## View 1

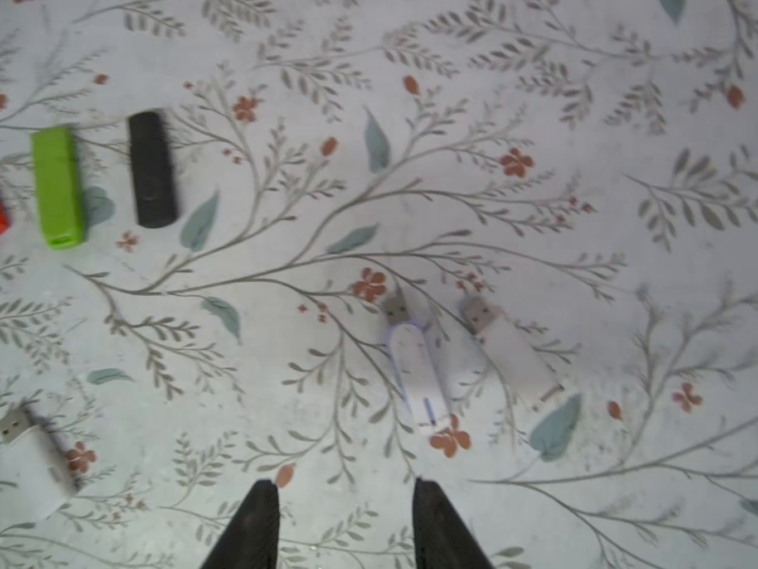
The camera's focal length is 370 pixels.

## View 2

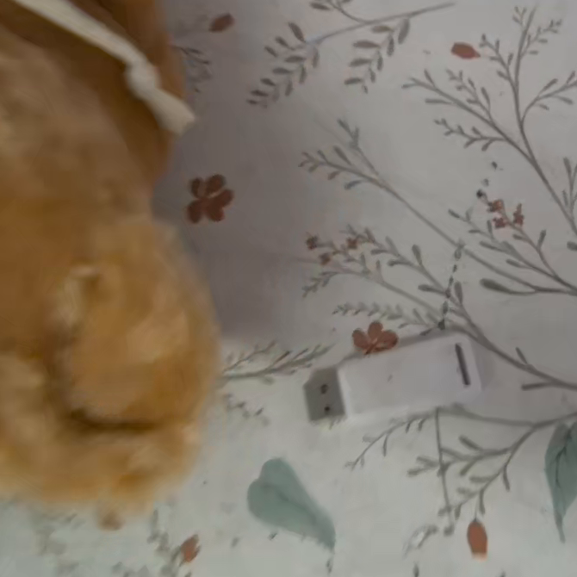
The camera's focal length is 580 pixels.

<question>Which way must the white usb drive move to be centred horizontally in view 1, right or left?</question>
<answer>right</answer>
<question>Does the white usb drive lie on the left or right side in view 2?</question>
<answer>right</answer>
